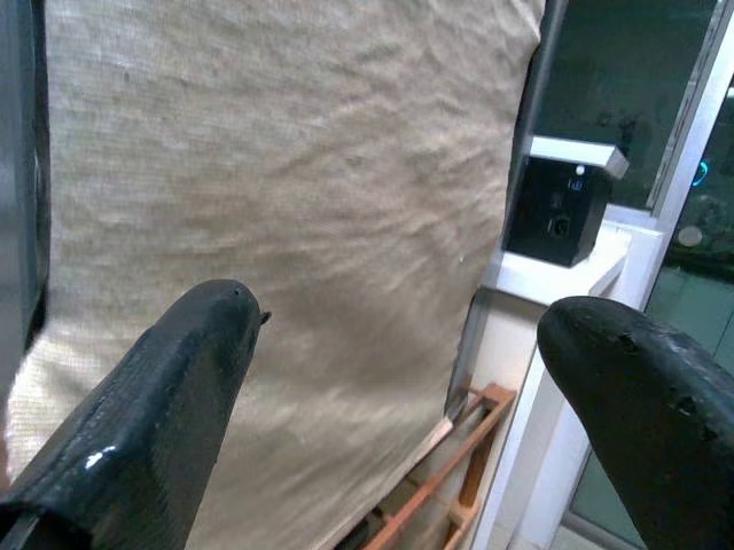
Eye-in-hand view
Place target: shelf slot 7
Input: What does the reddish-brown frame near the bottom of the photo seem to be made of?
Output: It seems to be made of wood.
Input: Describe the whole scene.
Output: Two dark gripper fingers reach in from the bottom corners, in front of a surface covered by a wrinkled beige cloth. To the right are a black box-shaped device on a white ledge and glass panels in light frames. The view is tilted, and a reddish-brown frame shows near the bottom.
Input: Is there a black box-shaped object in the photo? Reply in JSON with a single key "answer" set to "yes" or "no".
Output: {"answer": "yes"}
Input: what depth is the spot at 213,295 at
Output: 8.3 cm
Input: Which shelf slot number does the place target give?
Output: The place target gives shelf slot 7.
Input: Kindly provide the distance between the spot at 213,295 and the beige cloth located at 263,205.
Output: 8.0 cm
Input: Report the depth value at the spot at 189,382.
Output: 6.4 cm
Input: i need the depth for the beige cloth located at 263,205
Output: 15.8 cm
